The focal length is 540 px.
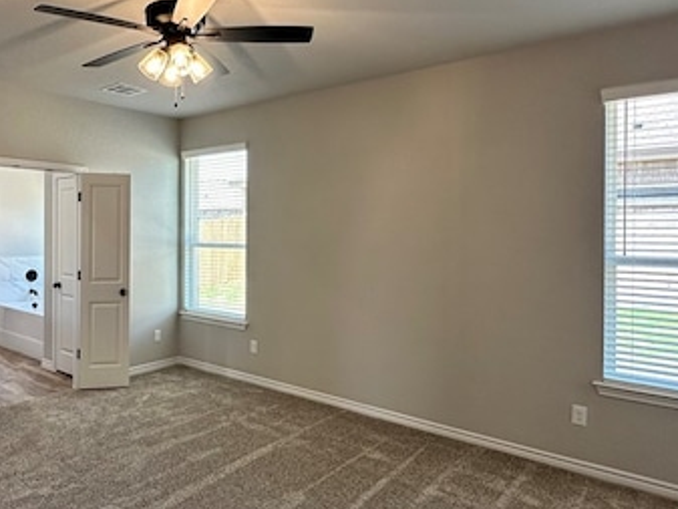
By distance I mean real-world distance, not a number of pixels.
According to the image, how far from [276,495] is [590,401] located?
2.06 metres

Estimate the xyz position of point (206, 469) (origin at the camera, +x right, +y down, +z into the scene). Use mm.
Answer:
(-852, 1343, 3316)

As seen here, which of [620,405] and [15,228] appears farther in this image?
[15,228]

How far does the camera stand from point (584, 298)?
3.83m

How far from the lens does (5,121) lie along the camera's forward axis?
4002mm

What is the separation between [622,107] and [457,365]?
1.98 metres

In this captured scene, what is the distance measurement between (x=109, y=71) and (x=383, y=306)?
113 inches

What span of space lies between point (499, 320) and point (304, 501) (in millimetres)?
1870

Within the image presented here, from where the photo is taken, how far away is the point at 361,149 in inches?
182

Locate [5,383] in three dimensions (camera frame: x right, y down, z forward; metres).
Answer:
(-3.22, 1.26, 4.67)

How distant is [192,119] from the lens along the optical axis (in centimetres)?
560

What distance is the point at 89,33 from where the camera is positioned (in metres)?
3.08

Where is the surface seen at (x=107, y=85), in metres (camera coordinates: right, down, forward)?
(-1.97, -1.44, 4.21)

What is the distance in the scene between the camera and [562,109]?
3832mm

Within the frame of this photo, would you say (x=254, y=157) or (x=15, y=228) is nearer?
(x=254, y=157)

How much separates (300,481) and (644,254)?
2.44 metres

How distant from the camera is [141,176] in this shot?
5.27 m

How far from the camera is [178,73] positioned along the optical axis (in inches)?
97.1

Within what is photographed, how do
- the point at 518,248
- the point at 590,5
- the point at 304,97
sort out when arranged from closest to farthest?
1. the point at 590,5
2. the point at 518,248
3. the point at 304,97

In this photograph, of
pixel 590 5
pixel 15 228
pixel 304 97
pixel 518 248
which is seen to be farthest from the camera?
pixel 15 228

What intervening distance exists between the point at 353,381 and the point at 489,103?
241 centimetres

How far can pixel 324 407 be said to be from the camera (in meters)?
4.76
